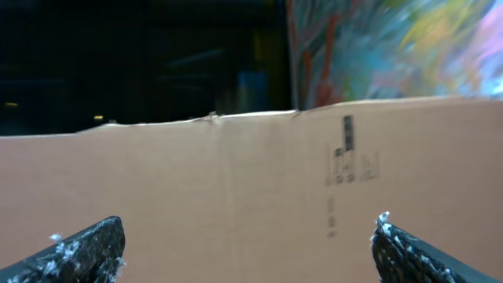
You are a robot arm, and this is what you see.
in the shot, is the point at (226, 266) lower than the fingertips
yes

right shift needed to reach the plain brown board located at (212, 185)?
no

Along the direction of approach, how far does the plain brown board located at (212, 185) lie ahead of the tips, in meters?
0.279

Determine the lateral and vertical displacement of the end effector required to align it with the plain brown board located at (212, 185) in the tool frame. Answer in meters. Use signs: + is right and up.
-0.066, -0.179

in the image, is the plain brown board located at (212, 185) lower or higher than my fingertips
higher

